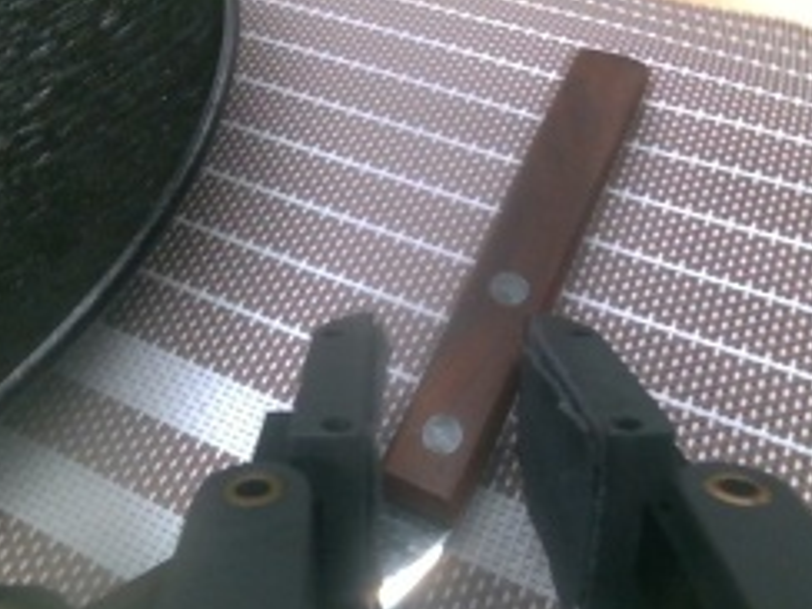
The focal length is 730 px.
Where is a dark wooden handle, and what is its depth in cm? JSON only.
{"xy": [437, 454], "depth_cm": 8.9}
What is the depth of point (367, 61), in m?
0.16
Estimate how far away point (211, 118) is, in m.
0.12
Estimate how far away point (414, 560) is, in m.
0.10
